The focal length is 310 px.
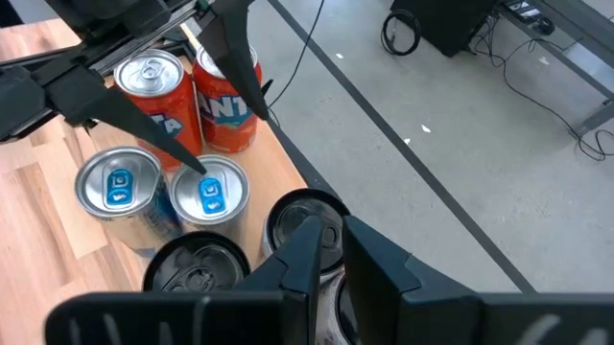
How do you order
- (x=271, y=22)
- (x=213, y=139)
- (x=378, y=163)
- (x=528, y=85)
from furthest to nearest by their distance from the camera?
(x=528, y=85)
(x=271, y=22)
(x=378, y=163)
(x=213, y=139)

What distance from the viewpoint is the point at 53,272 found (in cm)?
40.9

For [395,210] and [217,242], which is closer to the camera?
[217,242]

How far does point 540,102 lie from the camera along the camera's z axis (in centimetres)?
218.8

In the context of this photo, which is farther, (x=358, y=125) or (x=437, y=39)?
(x=437, y=39)

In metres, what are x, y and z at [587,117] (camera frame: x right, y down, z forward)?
(2.013, -0.411, 2.197)

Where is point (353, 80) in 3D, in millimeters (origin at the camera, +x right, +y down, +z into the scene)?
(306, -584, 1934)

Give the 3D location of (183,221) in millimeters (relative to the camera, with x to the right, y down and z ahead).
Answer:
(-79, 31, 205)

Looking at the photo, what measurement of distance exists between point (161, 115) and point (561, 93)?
9.569ft

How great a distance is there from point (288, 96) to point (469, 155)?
1.106 meters

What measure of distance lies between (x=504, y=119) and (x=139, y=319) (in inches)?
95.33

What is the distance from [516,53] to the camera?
2.423m

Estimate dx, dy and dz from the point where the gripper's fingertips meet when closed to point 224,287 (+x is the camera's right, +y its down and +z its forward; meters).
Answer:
(-0.052, 0.040, 0.054)

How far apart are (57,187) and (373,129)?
60.49 inches

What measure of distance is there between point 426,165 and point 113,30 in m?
1.729

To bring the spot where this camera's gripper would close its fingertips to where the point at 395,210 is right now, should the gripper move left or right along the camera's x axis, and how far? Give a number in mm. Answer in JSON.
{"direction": "right", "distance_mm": 440}

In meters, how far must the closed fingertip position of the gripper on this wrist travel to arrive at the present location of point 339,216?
0.088

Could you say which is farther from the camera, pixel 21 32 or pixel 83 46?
pixel 21 32

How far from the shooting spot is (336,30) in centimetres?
214.8

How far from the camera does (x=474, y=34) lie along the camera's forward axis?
2.147 meters

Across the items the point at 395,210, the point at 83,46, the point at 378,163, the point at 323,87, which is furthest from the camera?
the point at 323,87

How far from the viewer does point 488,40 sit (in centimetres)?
234.1

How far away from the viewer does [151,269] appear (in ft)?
0.529

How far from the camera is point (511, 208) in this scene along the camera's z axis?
5.515ft

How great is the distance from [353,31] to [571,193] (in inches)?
66.84

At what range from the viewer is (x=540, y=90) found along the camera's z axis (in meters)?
2.249

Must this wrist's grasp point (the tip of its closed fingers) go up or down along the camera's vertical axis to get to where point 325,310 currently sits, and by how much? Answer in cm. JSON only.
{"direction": "down", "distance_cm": 6.0}
